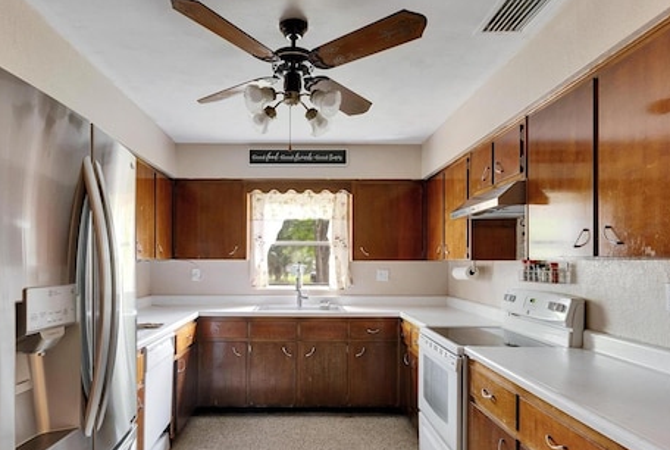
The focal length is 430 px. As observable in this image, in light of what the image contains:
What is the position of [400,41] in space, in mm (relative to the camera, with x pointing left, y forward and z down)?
(-234, 1673, -668)

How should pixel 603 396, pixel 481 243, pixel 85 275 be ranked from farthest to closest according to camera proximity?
pixel 481 243 → pixel 603 396 → pixel 85 275

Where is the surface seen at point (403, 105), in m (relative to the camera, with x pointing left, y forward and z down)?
(-0.44, 2.98, -0.78)

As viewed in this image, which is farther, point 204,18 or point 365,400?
point 365,400

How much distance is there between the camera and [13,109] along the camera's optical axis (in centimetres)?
89

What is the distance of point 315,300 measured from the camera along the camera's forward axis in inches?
155

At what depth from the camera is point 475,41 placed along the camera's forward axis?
2151 mm

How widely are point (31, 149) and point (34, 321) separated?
15.2 inches

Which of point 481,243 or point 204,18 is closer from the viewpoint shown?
point 204,18

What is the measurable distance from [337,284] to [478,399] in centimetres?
215

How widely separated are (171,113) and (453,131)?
6.61ft

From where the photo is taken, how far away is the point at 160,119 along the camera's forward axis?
318 cm

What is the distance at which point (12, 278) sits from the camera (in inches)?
33.5

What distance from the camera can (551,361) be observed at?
1809 mm

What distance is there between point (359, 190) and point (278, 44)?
1.98 meters

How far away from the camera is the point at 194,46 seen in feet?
6.79

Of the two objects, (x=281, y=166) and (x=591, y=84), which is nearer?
(x=591, y=84)

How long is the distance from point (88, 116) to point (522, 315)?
8.55ft

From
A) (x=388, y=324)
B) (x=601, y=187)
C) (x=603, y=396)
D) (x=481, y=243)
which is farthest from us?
(x=388, y=324)

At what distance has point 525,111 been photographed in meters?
2.19

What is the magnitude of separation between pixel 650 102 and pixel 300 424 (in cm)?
284

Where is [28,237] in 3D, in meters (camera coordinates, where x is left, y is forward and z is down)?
(0.68, 0.91, 0.03)

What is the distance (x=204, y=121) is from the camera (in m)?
3.23
